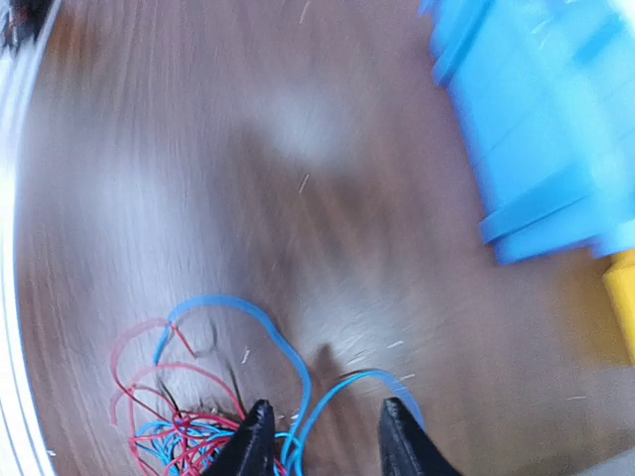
Q: which way to nudge the arm for the blue bin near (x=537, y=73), left or right
A: From what I can see, right.
Q: 0.2m forward along the gripper axis — would that still leave it short of the blue bin? True or false?
A: False.
